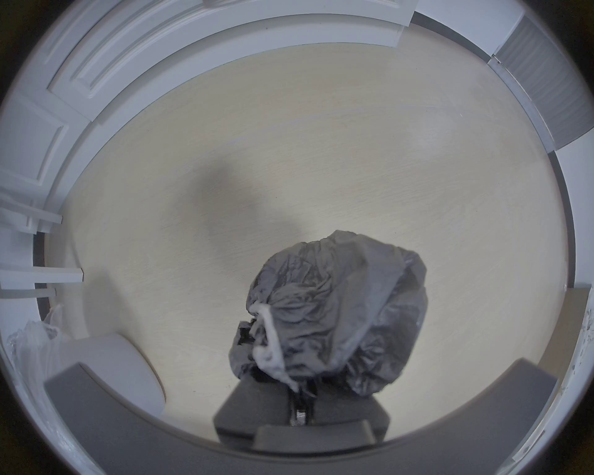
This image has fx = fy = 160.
**Question:** What depth does the camera see the surface at column 215, row 223 at (centimetres)? Just the number.
**Answer:** 18.8

**Question:** What depth would a depth sensor at the camera report for the surface at column 392, row 137 (centimetres)? Just the number.
**Answer:** 19.6

**Question:** Please tell me the depth of the surface at column 232, row 185 as seen from the camera. [centimetres] Just the number.
**Answer:** 19.2

**Question:** Is the surface at column 369, row 147 less than 9cm out from the lens? Answer yes or no.
**Answer:** no

